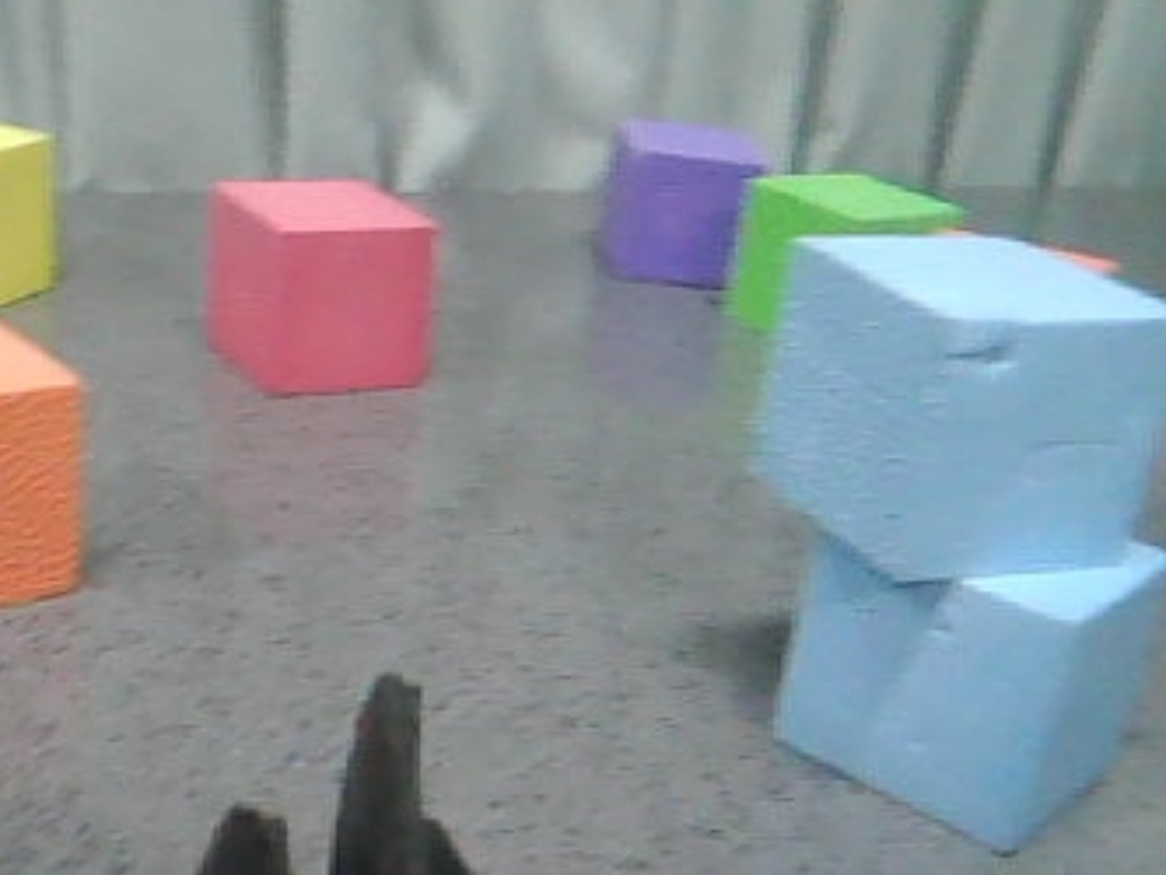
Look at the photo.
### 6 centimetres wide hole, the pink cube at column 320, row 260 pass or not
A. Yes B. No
B.

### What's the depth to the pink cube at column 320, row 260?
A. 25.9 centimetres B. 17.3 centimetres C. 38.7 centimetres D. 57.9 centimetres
D.

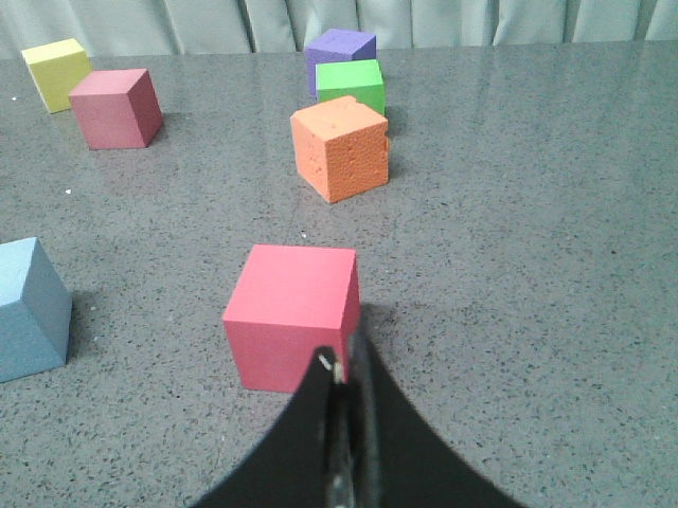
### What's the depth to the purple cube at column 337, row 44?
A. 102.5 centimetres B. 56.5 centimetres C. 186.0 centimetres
B.

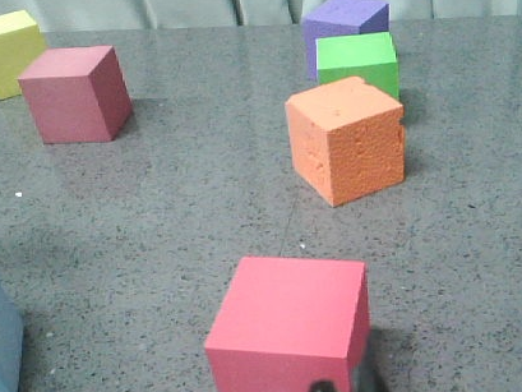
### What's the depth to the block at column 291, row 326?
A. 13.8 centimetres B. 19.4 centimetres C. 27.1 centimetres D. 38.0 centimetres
C.

